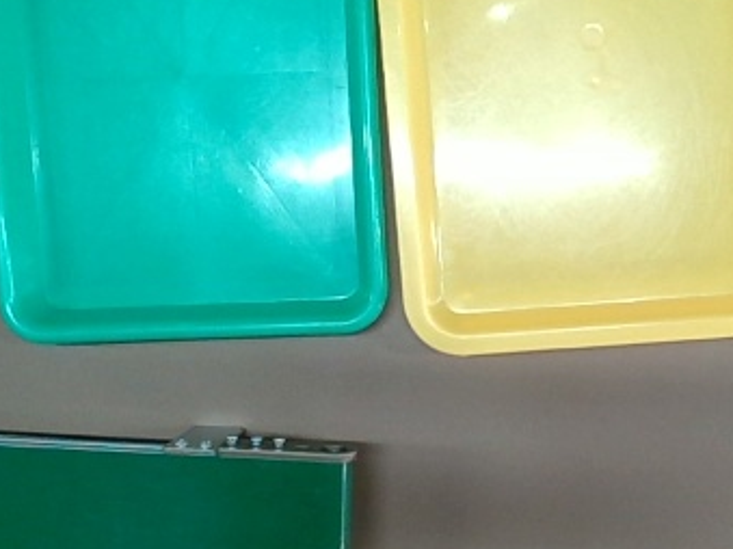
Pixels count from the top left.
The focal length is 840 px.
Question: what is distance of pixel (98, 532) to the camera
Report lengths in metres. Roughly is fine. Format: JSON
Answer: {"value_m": 0.52}

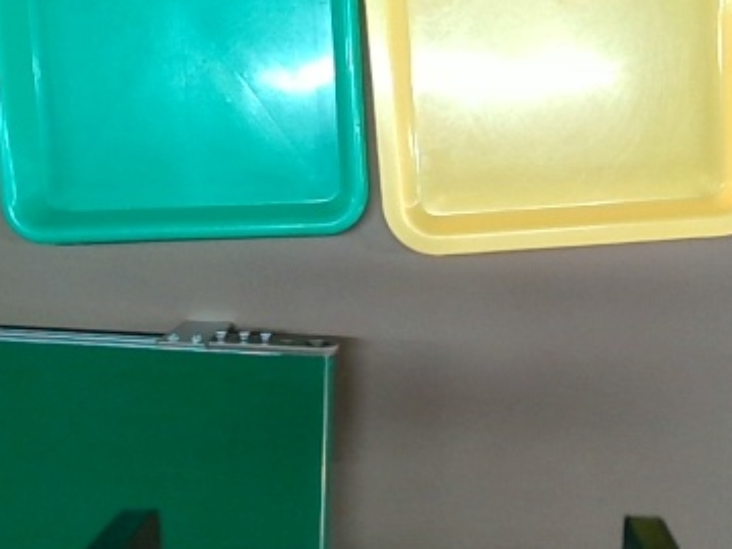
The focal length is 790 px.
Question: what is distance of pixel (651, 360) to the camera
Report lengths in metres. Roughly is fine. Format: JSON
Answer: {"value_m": 0.56}

